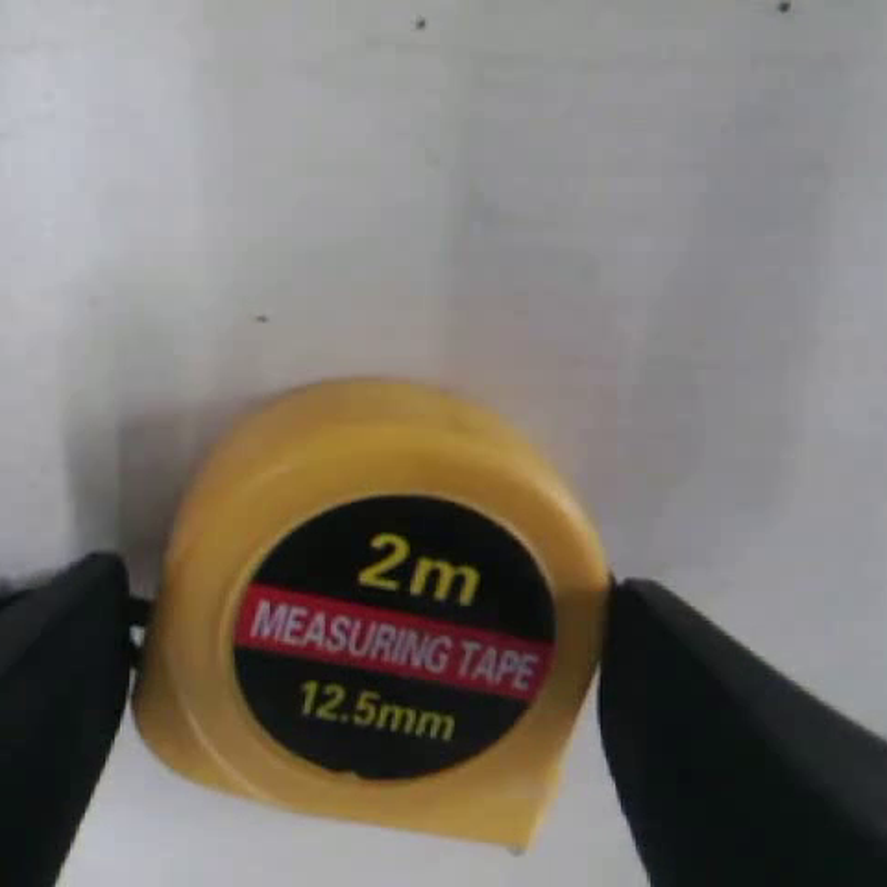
How wide should I open the fingers to get around the tape measure? Use centimetres.
5.7

How far away does the tape measure sit from the point where this was shot? Use centimetres.
11.5

